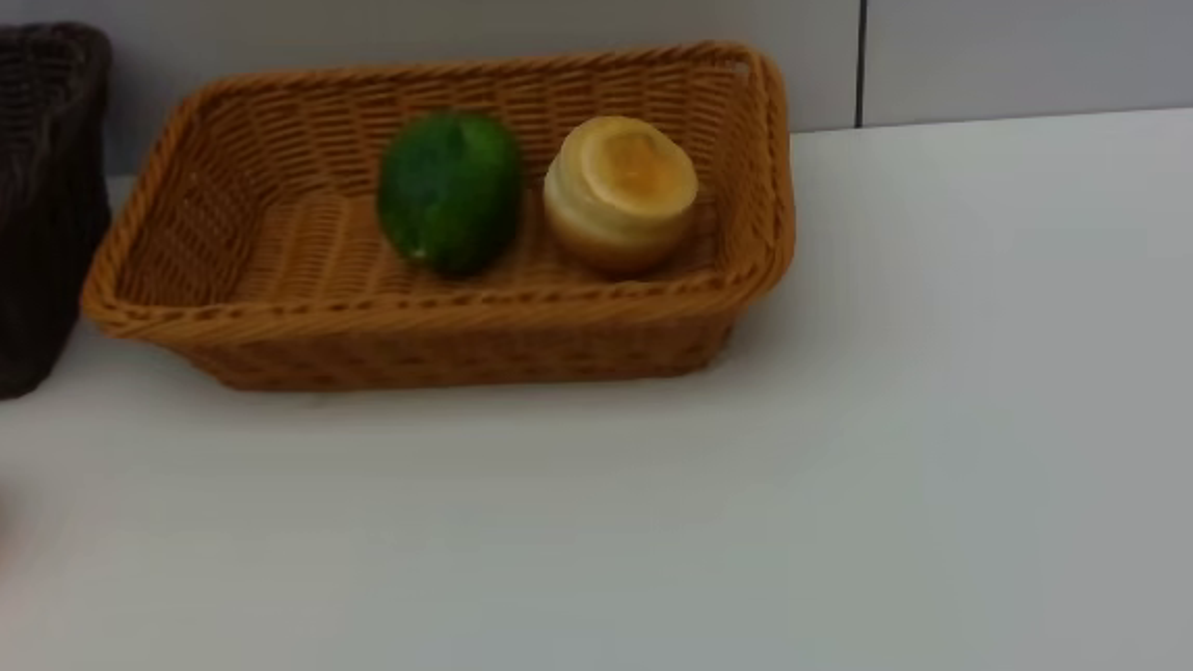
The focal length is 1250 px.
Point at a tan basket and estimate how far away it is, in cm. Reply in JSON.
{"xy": [248, 262], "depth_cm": 61.6}
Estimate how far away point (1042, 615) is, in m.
0.438
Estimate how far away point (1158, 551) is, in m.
0.451
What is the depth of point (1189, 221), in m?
0.575
